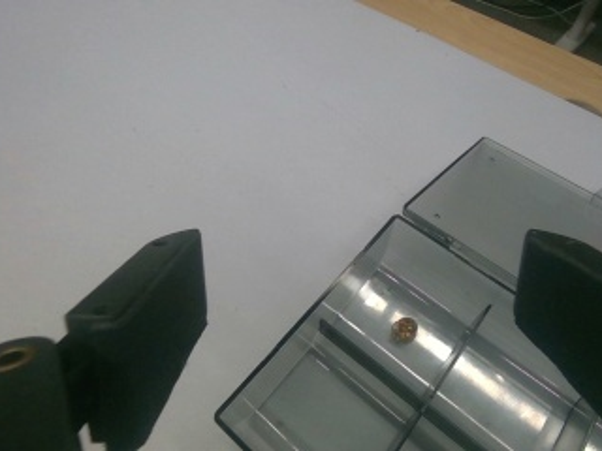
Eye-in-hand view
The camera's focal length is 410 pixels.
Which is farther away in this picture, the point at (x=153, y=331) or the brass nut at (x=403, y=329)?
brass nut at (x=403, y=329)

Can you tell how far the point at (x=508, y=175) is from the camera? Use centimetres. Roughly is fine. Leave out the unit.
27

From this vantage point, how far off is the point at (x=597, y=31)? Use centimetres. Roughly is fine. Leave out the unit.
123

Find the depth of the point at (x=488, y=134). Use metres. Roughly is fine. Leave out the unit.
0.29

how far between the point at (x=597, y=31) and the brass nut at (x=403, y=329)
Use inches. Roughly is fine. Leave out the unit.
59

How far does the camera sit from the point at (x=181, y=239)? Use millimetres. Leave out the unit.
87

